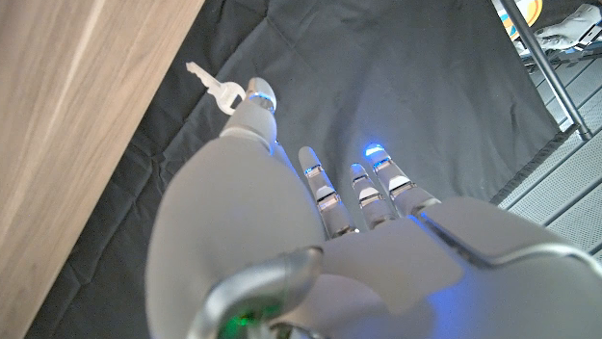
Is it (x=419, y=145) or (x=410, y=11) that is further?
(x=419, y=145)

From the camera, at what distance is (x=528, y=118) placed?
1.814 ft

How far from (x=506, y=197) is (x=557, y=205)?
857 mm

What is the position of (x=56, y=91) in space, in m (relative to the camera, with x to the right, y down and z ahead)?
(-0.301, -0.088, 0.273)

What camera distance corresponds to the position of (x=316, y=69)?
50.4 cm

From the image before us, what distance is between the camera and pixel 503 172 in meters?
0.586

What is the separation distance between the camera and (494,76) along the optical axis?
0.526 metres

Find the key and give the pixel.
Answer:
[215,91]

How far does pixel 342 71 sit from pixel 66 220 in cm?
66.3

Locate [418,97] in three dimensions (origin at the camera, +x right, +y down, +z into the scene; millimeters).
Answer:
(289, -161, 528)

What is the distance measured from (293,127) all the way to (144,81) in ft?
0.977

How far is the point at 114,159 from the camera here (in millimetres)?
463

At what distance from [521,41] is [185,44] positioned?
30.72 inches

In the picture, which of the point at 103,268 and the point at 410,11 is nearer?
the point at 410,11

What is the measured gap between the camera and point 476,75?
20.60 inches

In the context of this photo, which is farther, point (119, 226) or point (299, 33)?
point (119, 226)

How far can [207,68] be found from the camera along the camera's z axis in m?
0.486

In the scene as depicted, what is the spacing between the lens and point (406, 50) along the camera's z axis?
504 mm
